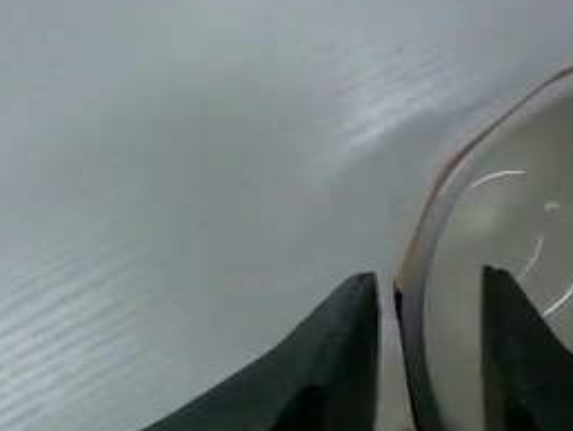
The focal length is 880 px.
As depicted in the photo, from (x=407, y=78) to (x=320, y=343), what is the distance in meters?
0.15

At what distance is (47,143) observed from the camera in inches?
9.83

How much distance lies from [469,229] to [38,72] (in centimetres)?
13.2

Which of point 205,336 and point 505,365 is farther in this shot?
point 205,336

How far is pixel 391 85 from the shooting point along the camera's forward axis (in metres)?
0.25

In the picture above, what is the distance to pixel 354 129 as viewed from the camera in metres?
0.25

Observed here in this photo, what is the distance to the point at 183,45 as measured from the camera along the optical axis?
0.25 metres

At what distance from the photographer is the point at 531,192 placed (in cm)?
17.7

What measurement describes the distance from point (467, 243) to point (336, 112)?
3.32 inches

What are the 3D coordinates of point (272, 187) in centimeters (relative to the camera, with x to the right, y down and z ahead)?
(-0.3, -0.8, 25.0)

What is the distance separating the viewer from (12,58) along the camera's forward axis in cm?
24.9

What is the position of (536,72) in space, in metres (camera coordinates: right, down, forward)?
(0.073, -0.042, 0.249)

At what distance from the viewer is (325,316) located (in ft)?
0.41

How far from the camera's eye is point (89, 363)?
25.1 cm

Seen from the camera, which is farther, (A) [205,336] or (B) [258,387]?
(A) [205,336]

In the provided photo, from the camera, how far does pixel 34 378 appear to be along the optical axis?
9.91 inches

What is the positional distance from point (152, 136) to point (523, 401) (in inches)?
6.97

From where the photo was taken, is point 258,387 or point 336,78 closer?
point 258,387

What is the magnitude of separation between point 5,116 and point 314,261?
0.296ft

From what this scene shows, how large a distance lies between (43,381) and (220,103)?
8.8cm

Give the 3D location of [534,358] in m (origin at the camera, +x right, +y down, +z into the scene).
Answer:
(0.029, 0.017, 0.100)
